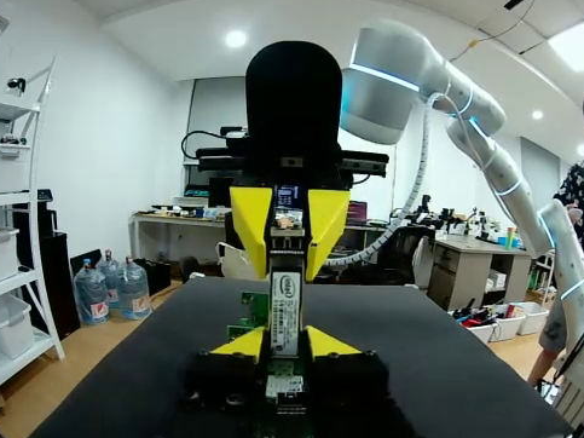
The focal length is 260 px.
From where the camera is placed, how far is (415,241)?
199.0 centimetres

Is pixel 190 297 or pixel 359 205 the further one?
pixel 359 205

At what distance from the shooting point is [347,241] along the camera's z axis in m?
2.874

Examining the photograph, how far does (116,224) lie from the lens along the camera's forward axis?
2.188m

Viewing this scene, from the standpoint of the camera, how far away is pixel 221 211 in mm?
2753

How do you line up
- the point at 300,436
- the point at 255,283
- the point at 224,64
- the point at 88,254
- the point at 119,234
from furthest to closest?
the point at 224,64 → the point at 119,234 → the point at 88,254 → the point at 255,283 → the point at 300,436

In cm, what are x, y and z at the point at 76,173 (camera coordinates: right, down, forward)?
(-183.7, -42.4, 158.0)

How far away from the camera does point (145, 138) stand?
8.345 ft

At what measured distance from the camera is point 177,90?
305.4 cm

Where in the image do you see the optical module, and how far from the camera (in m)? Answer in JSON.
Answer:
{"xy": [285, 301], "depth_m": 0.113}

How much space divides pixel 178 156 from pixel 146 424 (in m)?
3.562

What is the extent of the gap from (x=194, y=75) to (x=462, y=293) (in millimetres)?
3876

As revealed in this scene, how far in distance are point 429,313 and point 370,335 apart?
200 mm

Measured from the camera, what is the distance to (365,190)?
9.993 feet

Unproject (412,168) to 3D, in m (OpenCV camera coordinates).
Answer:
(1.540, -0.654, 2.950)

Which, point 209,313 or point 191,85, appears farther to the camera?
point 191,85

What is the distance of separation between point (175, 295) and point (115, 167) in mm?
2278

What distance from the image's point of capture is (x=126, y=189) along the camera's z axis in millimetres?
2308
